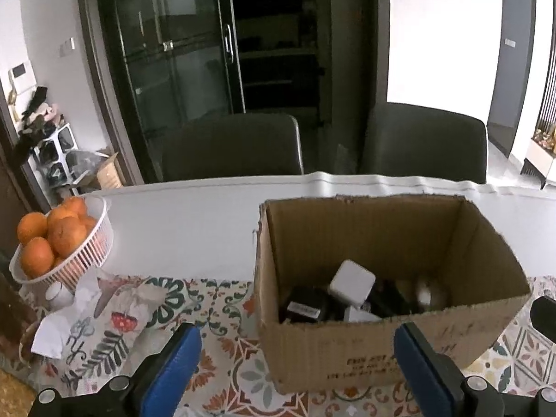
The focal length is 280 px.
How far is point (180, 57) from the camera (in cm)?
115.8
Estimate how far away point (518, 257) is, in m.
0.41
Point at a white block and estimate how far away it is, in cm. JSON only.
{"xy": [353, 281], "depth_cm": 31.5}
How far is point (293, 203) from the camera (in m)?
0.29
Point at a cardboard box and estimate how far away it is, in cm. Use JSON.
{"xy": [443, 238], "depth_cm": 32.0}
